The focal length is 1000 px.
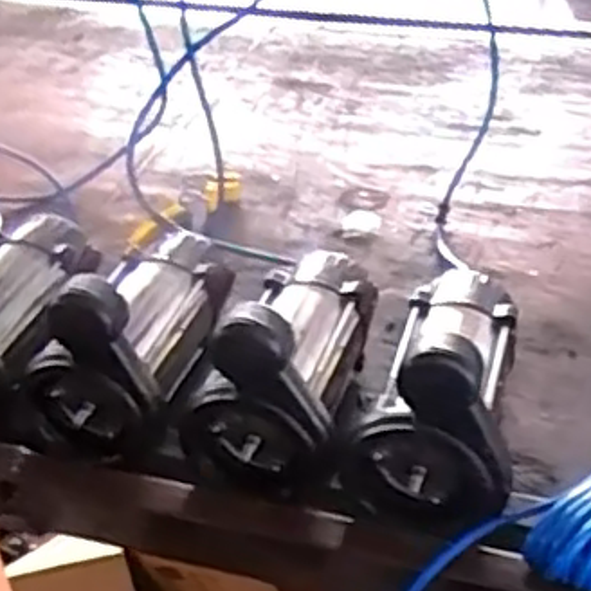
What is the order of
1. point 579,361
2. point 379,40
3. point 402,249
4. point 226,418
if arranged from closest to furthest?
point 226,418, point 579,361, point 402,249, point 379,40

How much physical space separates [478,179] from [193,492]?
57.2 cm

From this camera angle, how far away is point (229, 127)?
1.28 metres

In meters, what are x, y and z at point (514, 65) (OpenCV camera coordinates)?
(0.305, -0.318, 1.432)

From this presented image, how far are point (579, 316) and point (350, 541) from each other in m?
0.35

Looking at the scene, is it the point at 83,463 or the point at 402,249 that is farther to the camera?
the point at 402,249

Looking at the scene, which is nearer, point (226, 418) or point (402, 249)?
point (226, 418)

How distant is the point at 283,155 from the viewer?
1242mm

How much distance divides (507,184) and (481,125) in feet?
0.54

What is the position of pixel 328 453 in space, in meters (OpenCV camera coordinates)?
(0.026, 0.121, 0.764)

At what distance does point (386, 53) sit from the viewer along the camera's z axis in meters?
1.51

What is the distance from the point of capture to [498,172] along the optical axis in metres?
1.19

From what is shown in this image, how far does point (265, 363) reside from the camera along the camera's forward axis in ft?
2.27

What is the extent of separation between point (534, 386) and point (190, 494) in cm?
31.1

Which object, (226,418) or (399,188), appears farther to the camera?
(399,188)

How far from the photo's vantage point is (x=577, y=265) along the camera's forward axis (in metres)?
1.02

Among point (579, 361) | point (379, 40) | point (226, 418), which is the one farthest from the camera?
point (379, 40)

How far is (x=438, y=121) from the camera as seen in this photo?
1.31m

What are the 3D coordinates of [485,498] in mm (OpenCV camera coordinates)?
(133, 141, 693)

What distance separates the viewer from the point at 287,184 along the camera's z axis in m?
1.19

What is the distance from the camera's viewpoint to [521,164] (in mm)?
1206

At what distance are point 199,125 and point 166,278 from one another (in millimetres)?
489

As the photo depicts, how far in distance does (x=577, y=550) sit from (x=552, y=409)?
0.19 m
